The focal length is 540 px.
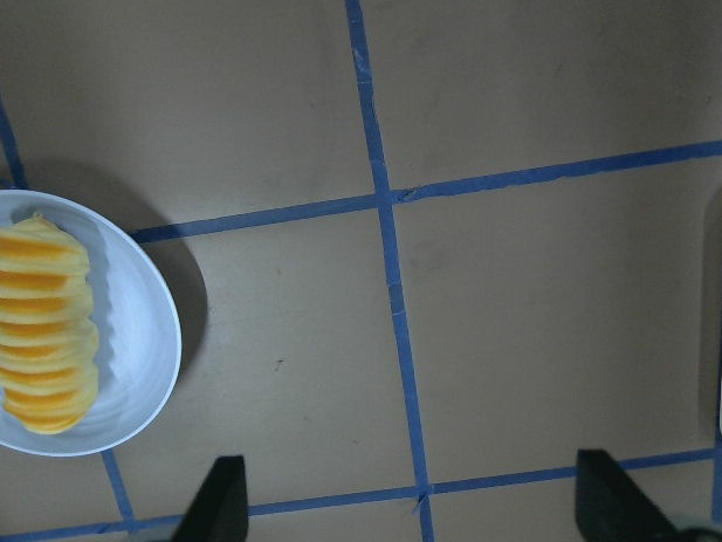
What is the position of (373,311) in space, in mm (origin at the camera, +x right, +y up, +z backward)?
(10, -30, -398)

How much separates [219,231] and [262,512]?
0.786ft

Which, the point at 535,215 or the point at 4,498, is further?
the point at 4,498

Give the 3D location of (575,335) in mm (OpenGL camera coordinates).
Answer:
(159, -48, -400)

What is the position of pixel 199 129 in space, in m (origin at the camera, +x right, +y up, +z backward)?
(-0.108, 0.095, -0.363)

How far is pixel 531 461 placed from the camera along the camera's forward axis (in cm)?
43.3

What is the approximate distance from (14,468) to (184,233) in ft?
0.83

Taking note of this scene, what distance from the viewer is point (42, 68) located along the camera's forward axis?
0.35 metres

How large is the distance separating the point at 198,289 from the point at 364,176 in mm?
147

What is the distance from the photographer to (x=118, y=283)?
0.40 metres

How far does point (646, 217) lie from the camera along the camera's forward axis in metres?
0.37

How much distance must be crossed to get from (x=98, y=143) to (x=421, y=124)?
0.22 metres

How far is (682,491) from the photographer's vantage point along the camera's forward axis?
1.436 ft

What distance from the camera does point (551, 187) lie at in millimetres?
368

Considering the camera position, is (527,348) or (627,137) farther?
(527,348)

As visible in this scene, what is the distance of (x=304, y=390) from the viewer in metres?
0.42

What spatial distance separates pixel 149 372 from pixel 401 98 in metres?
0.27

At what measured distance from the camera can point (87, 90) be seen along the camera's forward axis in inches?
14.08

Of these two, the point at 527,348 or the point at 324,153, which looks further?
the point at 527,348

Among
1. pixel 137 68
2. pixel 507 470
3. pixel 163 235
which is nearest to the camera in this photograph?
pixel 137 68

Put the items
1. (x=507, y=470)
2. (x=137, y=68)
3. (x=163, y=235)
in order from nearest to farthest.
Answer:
(x=137, y=68), (x=163, y=235), (x=507, y=470)

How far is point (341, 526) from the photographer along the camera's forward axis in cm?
45.5

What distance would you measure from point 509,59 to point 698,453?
0.34 metres
